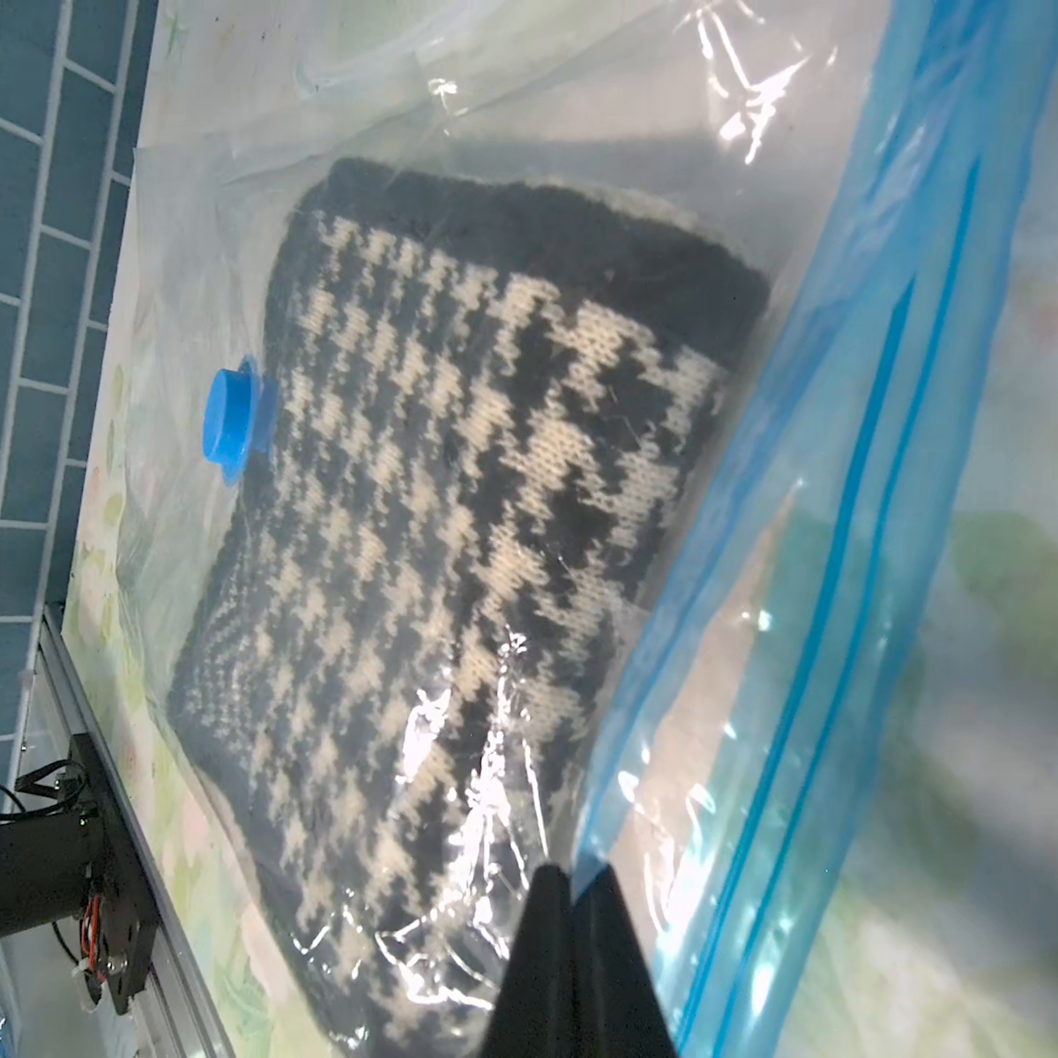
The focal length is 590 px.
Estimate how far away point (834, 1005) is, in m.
0.12
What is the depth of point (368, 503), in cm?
15.3
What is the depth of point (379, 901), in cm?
14.7
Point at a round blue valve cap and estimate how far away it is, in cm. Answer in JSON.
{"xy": [227, 428], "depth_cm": 21.9}
